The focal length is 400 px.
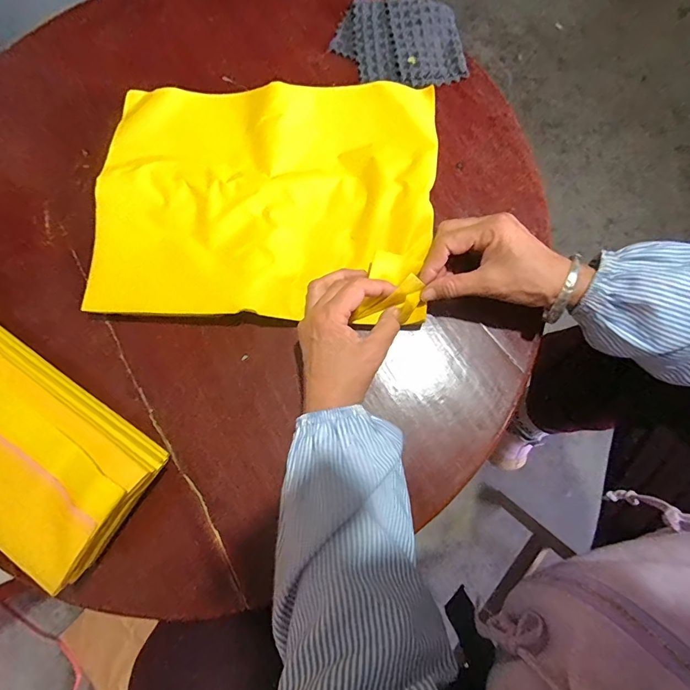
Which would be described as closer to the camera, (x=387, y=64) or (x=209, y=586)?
(x=209, y=586)

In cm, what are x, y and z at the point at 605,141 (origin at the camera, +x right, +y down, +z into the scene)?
(64.1, -49.9, 99.1)

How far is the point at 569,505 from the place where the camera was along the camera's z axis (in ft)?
2.698

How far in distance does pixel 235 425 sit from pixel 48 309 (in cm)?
24.4

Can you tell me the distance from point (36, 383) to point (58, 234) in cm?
18.3

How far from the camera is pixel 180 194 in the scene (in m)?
0.425

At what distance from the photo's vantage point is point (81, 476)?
33.2 centimetres

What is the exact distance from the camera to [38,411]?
352 mm

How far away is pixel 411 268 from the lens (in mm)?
399

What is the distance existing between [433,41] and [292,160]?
0.740 feet

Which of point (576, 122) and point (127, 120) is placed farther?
point (576, 122)

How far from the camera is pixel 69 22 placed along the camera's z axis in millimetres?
505

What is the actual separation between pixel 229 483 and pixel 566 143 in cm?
111.7

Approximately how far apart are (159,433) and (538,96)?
1230 mm

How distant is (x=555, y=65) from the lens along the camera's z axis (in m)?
1.081

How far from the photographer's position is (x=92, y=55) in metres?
0.495

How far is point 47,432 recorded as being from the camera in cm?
34.5

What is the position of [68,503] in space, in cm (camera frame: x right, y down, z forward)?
(-22.1, 12.7, 32.2)

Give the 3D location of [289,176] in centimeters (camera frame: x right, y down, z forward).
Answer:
(-6.0, -18.0, 43.2)

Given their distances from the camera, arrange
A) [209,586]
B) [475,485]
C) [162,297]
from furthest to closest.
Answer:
[475,485]
[162,297]
[209,586]

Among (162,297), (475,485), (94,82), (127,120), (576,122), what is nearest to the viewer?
(162,297)

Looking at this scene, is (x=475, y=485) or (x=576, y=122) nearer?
(x=475, y=485)

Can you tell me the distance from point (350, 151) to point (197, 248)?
19.3cm
